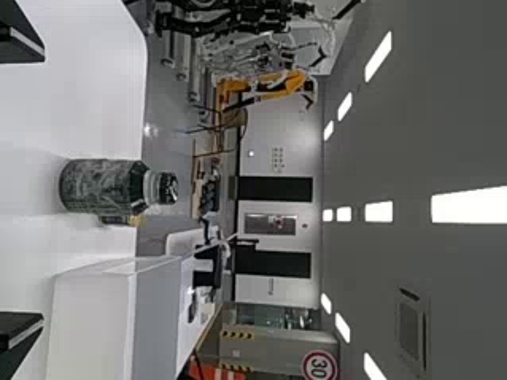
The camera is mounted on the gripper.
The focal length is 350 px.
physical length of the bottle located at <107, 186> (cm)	13.5
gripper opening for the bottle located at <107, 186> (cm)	6.2
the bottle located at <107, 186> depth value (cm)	38.2
